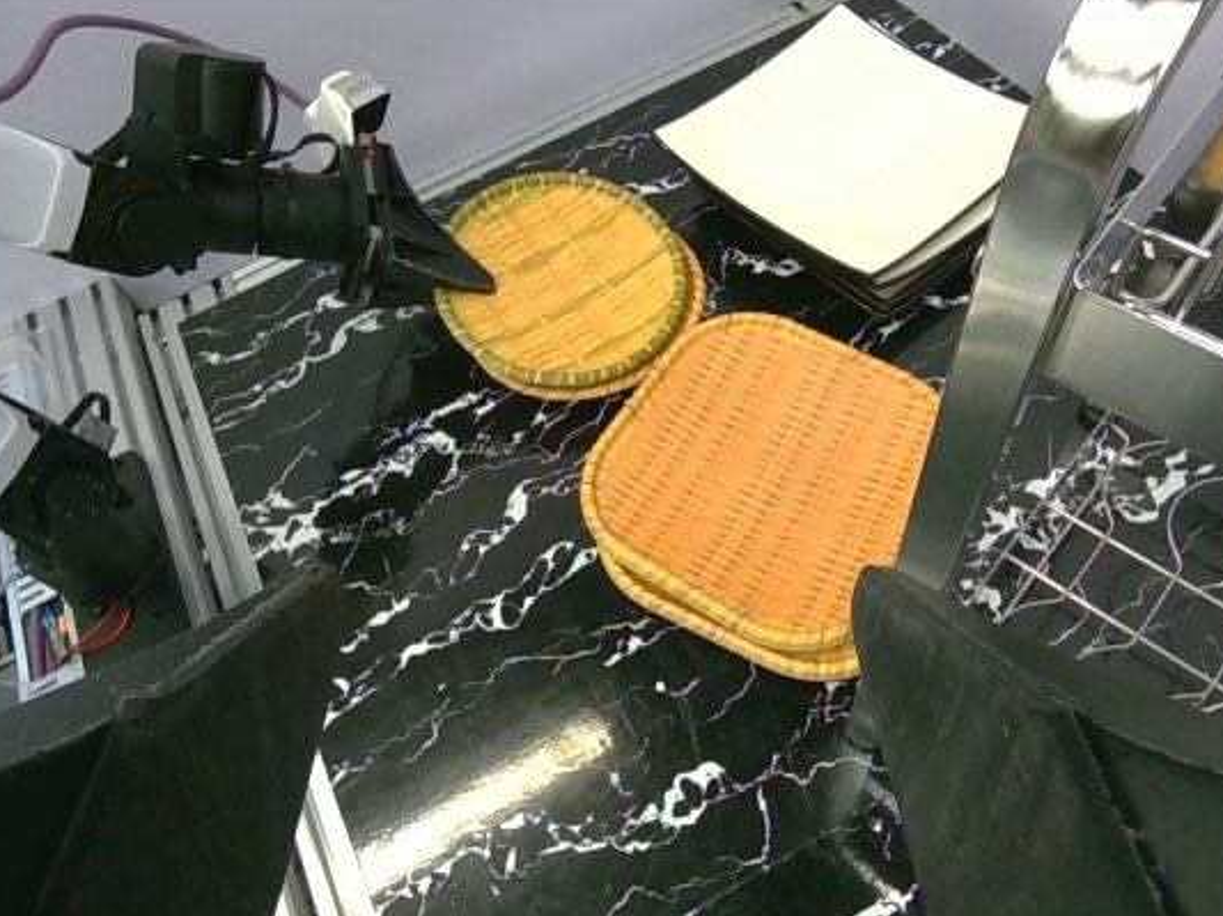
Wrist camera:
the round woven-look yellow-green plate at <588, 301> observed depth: 25.1 inches
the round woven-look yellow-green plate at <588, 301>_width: 6.0 inches
